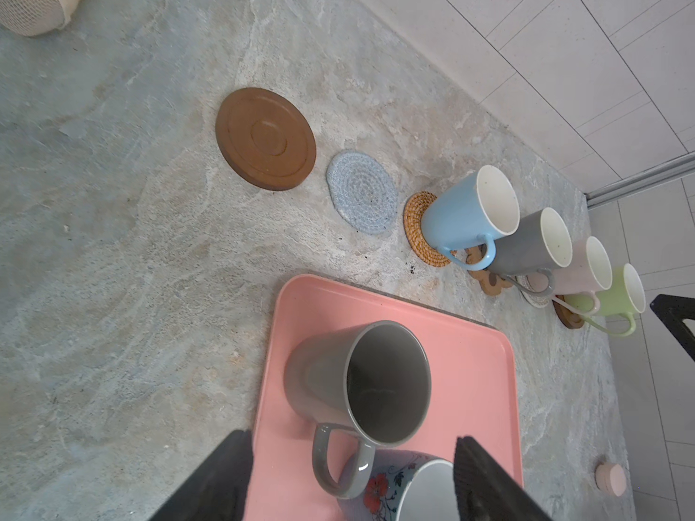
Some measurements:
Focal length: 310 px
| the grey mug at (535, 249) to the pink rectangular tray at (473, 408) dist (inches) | 9 |
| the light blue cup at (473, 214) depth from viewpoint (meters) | 0.36 |
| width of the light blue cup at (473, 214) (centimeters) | 9 |
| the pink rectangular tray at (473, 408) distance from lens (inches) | 16 |
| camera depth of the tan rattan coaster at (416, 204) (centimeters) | 45 |
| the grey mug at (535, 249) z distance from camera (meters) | 0.43 |
